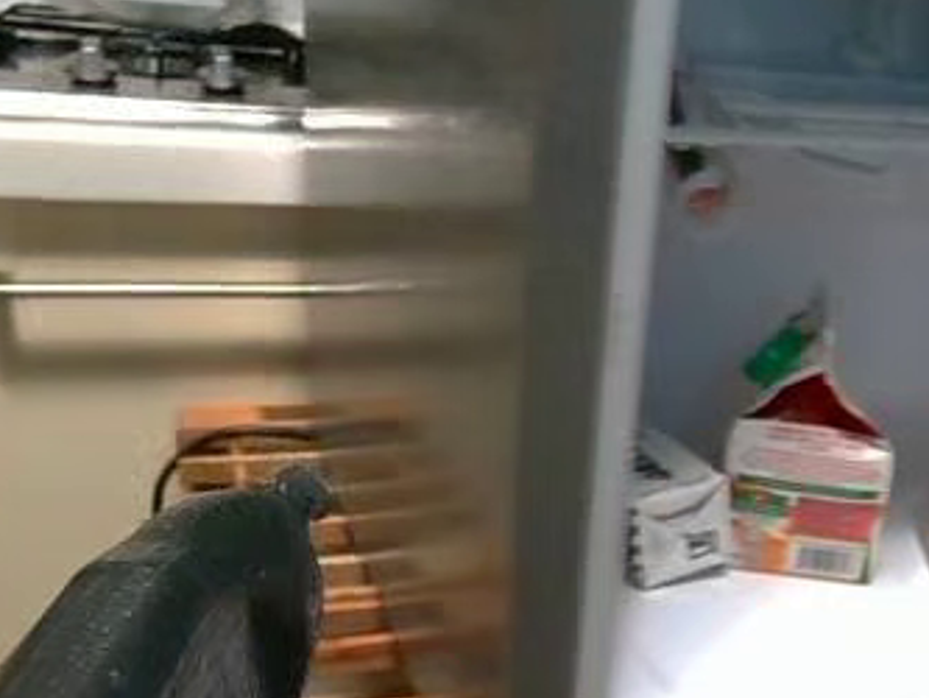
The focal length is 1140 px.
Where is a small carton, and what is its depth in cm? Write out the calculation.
Pixel: (679, 534)
Opposite edges: (679, 445), (679, 579)
Apparent size = 579 - 445 = 134 px
Physical size ≈ 5.5 cm
Depth = focal length × physical size / apparent size = 1140 × 5.5 / 134 = 46.8 cm
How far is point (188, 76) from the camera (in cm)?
75.1
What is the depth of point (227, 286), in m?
0.67
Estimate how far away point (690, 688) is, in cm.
41.2
